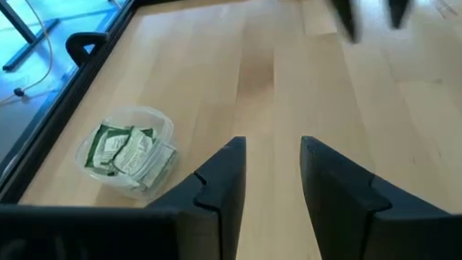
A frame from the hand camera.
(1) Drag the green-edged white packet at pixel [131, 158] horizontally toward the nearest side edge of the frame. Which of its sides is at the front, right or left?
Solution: Left
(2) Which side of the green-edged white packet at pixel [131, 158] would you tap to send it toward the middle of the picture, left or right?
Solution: Left
